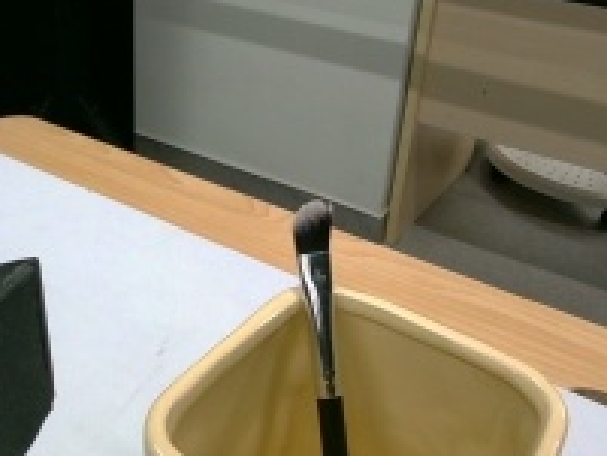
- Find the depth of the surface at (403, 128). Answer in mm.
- 1441 millimetres
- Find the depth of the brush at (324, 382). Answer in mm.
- 181 millimetres
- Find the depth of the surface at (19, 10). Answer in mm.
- 1248 millimetres
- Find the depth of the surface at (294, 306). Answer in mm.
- 183 millimetres
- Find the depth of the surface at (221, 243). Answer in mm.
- 445 millimetres
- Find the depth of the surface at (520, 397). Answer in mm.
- 164 millimetres
